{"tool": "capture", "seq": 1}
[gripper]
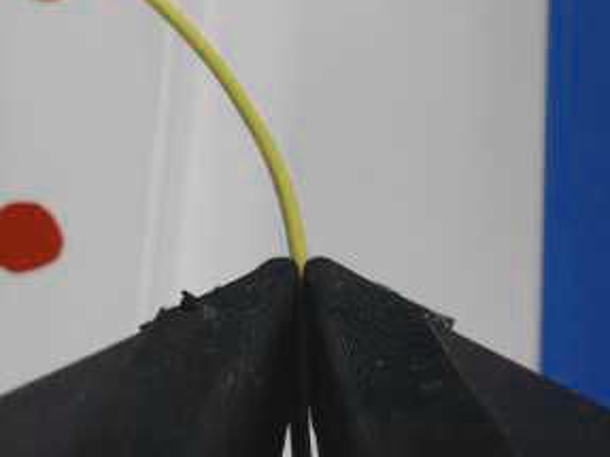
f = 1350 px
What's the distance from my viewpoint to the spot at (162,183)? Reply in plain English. The camera is separated from the spot at (162,183) by 28.7 cm.
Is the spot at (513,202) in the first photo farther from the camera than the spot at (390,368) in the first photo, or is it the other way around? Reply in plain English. In terms of distance to the camera, between the spot at (513,202) in the first photo and the spot at (390,368) in the first photo the larger belongs to the spot at (513,202) in the first photo.
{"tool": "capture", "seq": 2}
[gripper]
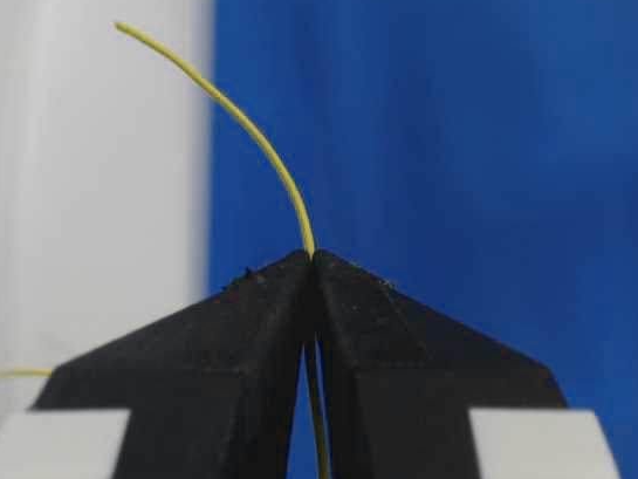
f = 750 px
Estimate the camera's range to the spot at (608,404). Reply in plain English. The camera depth at the spot at (608,404) is 31.3 cm.
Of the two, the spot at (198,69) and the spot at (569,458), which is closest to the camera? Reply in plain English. Of the spot at (198,69) and the spot at (569,458), the lower depth value goes to the spot at (569,458).
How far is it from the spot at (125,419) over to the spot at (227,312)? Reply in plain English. A string stretched from the spot at (125,419) to the spot at (227,312) would measure 3.4 cm.
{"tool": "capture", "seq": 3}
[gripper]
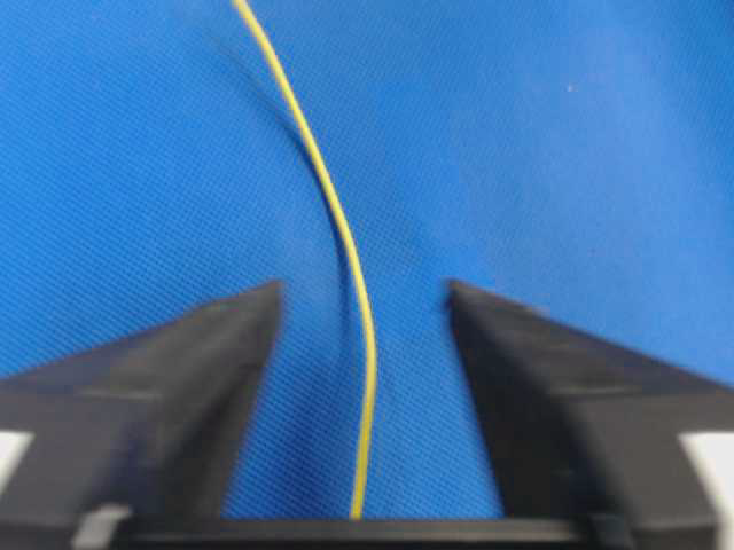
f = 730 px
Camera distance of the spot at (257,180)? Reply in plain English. From where the picture was taken, the spot at (257,180) is about 18.5 cm away.
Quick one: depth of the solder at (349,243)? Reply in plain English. In this image, the depth of the solder at (349,243) is roughly 18.4 cm.
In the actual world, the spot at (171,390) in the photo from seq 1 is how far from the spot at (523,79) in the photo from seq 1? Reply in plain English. The distance from the spot at (171,390) in the photo from seq 1 to the spot at (523,79) in the photo from seq 1 is 22.5 cm.
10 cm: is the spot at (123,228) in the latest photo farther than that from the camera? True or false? true
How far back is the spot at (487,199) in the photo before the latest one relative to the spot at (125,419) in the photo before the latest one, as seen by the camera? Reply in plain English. The additional distance from the camera to the spot at (487,199) in the photo before the latest one, beyond the spot at (125,419) in the photo before the latest one, is 27.0 cm.
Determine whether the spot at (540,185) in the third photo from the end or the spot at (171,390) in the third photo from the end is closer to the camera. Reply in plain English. Of the spot at (540,185) in the third photo from the end and the spot at (171,390) in the third photo from the end, the lower depth value goes to the spot at (171,390) in the third photo from the end.
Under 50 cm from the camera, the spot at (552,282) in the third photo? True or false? true
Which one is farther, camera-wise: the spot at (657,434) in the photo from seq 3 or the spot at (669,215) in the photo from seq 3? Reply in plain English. Of the spot at (657,434) in the photo from seq 3 and the spot at (669,215) in the photo from seq 3, the one sitting further away is the spot at (669,215) in the photo from seq 3.
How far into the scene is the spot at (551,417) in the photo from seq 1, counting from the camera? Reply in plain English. The photo places the spot at (551,417) in the photo from seq 1 at a depth of 9.0 cm.
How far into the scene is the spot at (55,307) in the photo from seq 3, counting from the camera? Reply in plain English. The spot at (55,307) in the photo from seq 3 sits 16.9 cm from the camera.
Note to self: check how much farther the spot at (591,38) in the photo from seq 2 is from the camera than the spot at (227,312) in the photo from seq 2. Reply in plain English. Along the optical axis, the spot at (591,38) in the photo from seq 2 lies beyond the spot at (227,312) in the photo from seq 2 by 26.5 cm.
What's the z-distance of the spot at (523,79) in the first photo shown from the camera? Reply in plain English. The spot at (523,79) in the first photo shown is at a depth of 30.7 cm.
